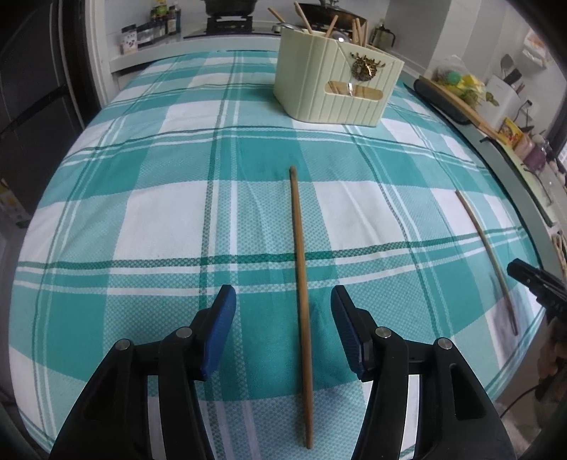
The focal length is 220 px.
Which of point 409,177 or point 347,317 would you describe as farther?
point 409,177

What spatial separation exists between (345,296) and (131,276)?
142 mm

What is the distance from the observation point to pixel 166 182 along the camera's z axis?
0.18m

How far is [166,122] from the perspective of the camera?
9.07 inches

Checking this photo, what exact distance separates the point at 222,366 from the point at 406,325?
0.429 feet

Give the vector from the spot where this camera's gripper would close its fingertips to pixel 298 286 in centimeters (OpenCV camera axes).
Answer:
(1.2, 0.0, 1.3)

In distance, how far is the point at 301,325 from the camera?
0.13m

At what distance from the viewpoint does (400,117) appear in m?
0.34

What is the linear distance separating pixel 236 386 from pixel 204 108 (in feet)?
1.03

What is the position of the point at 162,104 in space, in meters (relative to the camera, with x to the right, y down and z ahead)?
(-0.185, -0.203, 0.260)

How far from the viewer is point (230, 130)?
0.23 metres

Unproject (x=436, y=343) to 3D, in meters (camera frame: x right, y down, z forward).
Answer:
(0.062, 0.044, 0.064)

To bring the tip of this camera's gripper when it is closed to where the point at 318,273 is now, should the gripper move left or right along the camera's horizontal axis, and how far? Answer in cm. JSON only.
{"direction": "right", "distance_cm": 2.6}

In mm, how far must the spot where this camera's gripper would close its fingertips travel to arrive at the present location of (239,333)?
37

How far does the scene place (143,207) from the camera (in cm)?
15.9

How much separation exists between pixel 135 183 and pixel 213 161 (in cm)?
8.1

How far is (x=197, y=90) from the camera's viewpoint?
11.55 inches

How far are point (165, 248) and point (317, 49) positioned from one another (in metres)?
0.25

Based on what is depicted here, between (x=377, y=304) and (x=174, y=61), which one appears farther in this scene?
(x=174, y=61)

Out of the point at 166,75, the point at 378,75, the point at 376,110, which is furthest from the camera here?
the point at 166,75

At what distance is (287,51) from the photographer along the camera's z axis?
212 mm

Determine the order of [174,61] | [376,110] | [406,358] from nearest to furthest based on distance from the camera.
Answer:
[406,358], [376,110], [174,61]

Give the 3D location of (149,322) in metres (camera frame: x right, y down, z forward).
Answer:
(-0.086, 0.057, 0.115)

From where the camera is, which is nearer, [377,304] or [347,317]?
[347,317]

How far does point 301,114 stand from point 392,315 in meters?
0.25

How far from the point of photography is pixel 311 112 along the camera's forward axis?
0.809ft

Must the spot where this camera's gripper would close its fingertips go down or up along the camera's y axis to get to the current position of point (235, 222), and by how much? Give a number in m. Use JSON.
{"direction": "up", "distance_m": 0.044}
